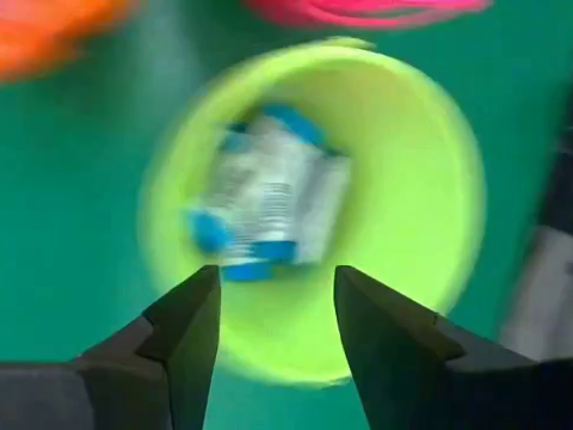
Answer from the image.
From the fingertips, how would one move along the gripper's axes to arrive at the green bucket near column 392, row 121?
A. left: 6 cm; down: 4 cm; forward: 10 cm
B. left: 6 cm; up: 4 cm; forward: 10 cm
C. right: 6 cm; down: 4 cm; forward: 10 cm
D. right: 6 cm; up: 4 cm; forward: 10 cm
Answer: D.
